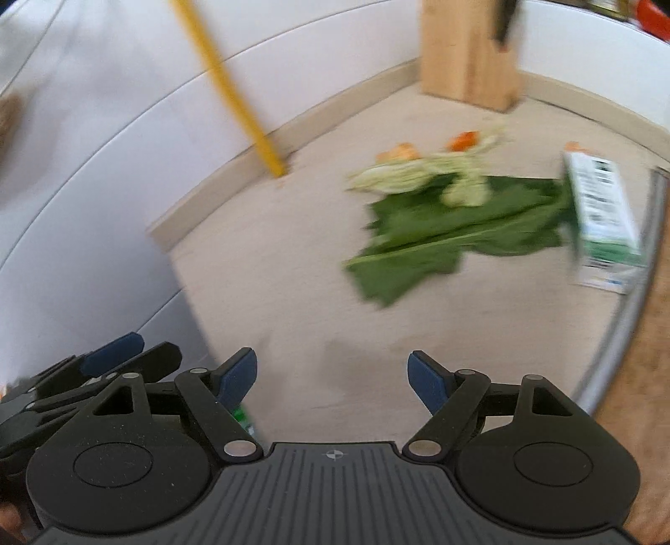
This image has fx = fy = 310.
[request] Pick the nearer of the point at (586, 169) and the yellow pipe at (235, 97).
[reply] Comparing the point at (586, 169) with the yellow pipe at (235, 97), the nearer to the camera is the point at (586, 169).
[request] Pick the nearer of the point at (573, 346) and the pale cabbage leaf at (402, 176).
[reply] Comparing the point at (573, 346) with the pale cabbage leaf at (402, 176), the nearer to the camera is the point at (573, 346).
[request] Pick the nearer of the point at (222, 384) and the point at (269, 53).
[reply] Comparing the point at (222, 384) with the point at (269, 53), the nearer to the camera is the point at (222, 384).
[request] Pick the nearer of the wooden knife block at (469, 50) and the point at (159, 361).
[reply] Comparing the wooden knife block at (469, 50) with the point at (159, 361), the nearer to the camera is the point at (159, 361).
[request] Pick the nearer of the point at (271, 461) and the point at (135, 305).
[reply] Comparing the point at (271, 461) with the point at (135, 305), the nearer to the camera is the point at (271, 461).
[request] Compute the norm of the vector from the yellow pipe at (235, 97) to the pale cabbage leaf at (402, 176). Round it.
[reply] Taking depth into account, the yellow pipe at (235, 97) and the pale cabbage leaf at (402, 176) are 22 cm apart.
